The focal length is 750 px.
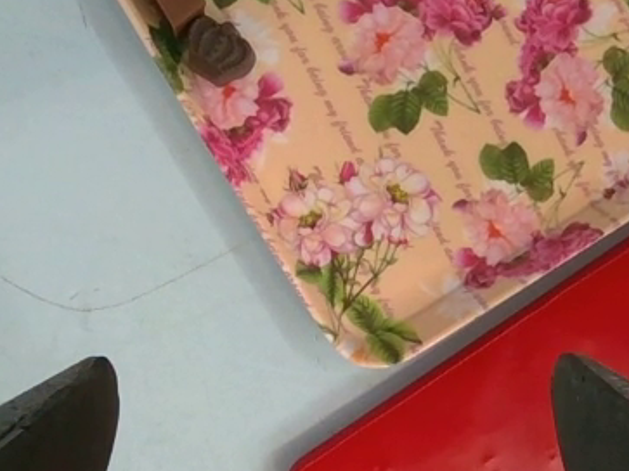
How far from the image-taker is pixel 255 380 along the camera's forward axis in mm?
312

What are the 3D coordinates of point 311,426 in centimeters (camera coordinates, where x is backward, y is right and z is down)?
(-31.6, -0.1, 8.2)

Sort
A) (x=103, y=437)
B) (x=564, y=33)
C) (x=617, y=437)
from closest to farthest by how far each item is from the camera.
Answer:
(x=617, y=437) < (x=103, y=437) < (x=564, y=33)

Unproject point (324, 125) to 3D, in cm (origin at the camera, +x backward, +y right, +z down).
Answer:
(-31.1, 0.5, -4.5)

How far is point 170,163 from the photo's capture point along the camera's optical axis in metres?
0.31

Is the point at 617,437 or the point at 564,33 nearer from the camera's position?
the point at 617,437

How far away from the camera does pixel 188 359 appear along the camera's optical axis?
309mm

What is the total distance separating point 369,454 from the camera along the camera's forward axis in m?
0.32

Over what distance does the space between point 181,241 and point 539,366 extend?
16.5 cm

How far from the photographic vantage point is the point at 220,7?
1.003 feet

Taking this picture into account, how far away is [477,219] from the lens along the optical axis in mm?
320

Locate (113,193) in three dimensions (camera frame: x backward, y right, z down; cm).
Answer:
(-30.5, -8.1, -1.7)

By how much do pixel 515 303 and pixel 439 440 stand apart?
6.9 cm

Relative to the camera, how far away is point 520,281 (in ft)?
1.01

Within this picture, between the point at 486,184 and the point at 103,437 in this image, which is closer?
the point at 103,437

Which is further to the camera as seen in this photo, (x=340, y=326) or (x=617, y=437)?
(x=340, y=326)

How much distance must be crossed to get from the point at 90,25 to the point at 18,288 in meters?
0.11

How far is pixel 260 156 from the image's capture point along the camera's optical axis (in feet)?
1.01

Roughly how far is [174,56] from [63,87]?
0.05m

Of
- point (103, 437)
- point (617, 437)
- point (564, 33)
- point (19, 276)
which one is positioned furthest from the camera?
point (564, 33)

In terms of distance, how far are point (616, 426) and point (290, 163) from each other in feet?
0.70

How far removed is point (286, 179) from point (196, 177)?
37 millimetres

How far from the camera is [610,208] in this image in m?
0.32
